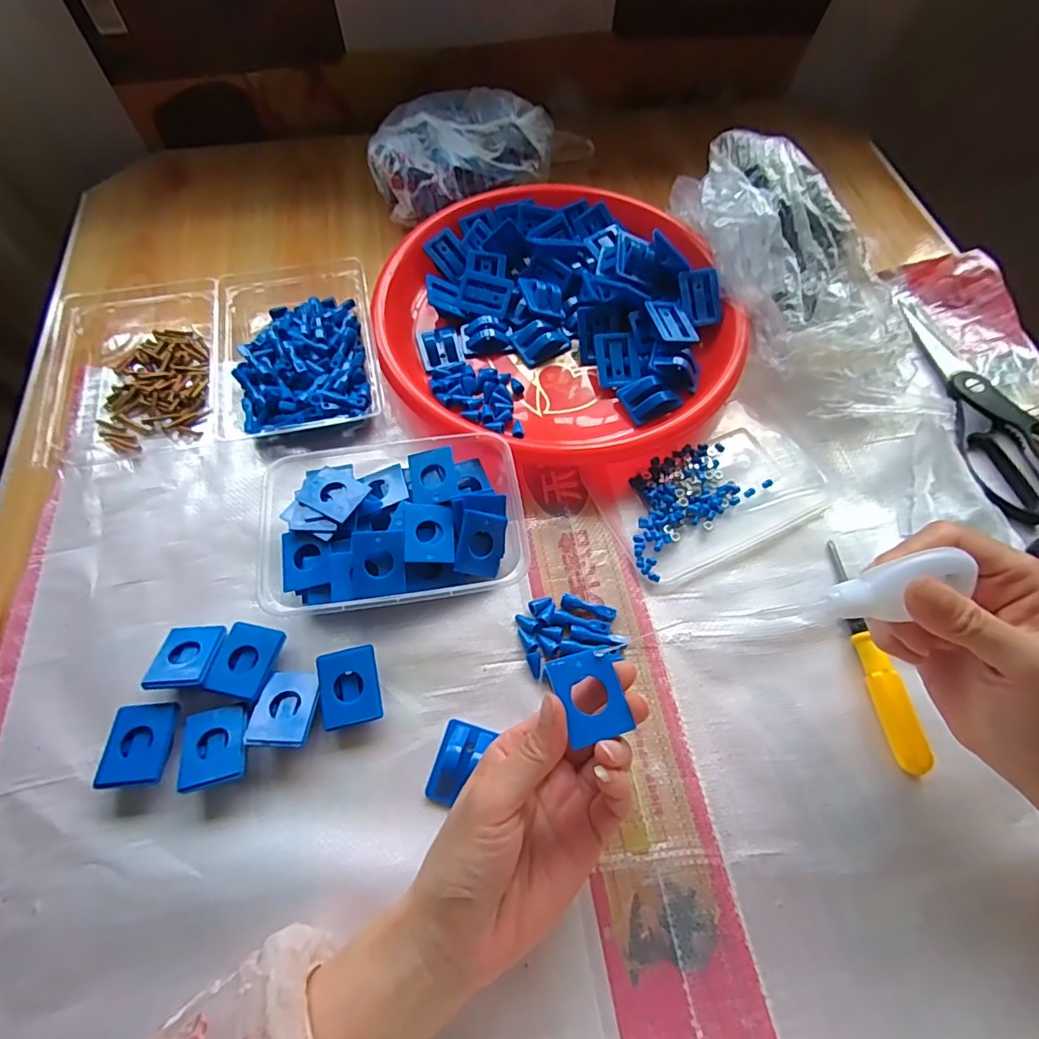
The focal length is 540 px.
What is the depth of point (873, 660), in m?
0.335
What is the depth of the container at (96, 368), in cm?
43.3
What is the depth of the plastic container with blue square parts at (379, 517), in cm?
37.2
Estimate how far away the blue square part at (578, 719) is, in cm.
25.6
